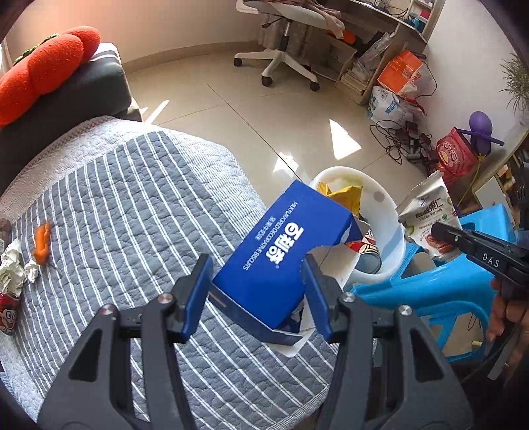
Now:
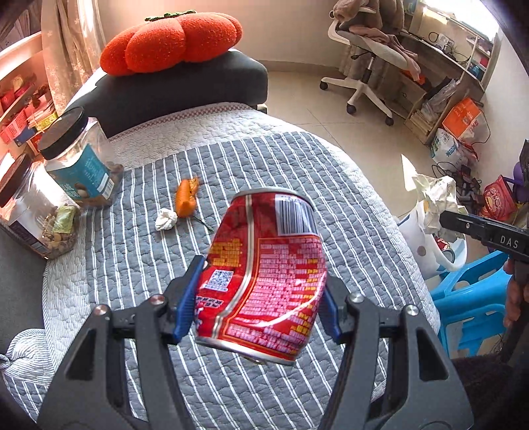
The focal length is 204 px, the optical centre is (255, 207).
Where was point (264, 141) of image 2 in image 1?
[104, 160]
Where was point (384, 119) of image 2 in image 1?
[308, 85]
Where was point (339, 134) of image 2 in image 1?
[249, 111]
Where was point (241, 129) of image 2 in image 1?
[88, 151]
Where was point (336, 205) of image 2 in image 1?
[172, 223]
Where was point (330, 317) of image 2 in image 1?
on the gripper
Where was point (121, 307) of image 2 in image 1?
[30, 347]
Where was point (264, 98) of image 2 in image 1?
[128, 101]
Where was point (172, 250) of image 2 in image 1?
[41, 297]
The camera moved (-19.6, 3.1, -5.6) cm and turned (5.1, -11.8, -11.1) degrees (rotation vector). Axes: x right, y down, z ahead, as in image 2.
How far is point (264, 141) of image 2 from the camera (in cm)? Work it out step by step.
Match in image 1: (104, 160)
Lens distortion: too large to triangulate
Depth by eye ≈ 38.1 cm
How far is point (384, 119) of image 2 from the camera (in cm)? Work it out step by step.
Match in image 1: (308, 85)
Lens distortion: too large to triangulate
Depth by eye ≈ 112.3 cm
